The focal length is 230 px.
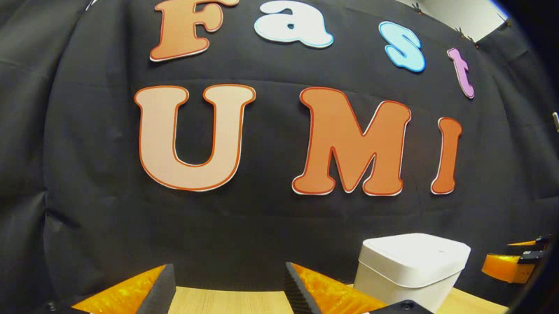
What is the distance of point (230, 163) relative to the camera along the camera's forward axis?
53.9 cm

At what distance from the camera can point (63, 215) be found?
0.353 metres

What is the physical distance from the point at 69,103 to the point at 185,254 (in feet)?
1.936

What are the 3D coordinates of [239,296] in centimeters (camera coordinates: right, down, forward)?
(-9.4, 47.6, 54.4)

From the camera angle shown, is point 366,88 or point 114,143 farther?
point 366,88

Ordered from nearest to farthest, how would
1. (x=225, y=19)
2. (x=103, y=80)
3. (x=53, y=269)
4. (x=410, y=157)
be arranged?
(x=53, y=269) < (x=103, y=80) < (x=225, y=19) < (x=410, y=157)

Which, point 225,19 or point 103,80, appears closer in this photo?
point 103,80

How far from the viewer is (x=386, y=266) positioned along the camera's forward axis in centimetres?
32.4

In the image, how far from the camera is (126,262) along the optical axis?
0.482 m

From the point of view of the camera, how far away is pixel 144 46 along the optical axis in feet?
1.694

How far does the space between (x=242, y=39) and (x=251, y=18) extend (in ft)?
0.348

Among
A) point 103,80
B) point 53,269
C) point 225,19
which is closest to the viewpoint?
point 53,269

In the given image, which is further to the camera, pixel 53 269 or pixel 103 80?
pixel 103 80

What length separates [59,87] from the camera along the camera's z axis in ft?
1.169

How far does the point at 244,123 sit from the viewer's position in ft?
1.800

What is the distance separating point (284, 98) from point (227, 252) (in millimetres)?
491

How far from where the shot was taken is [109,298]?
68 millimetres

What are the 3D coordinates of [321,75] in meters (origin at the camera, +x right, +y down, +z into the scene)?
(0.129, -0.259, 0.589)

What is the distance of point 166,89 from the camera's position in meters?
0.521

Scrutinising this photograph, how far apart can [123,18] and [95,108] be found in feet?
1.334

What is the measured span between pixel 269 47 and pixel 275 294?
2.735ft

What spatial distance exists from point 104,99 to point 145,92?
13.0cm

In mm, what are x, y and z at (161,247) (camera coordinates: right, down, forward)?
(-319, 288, 513)
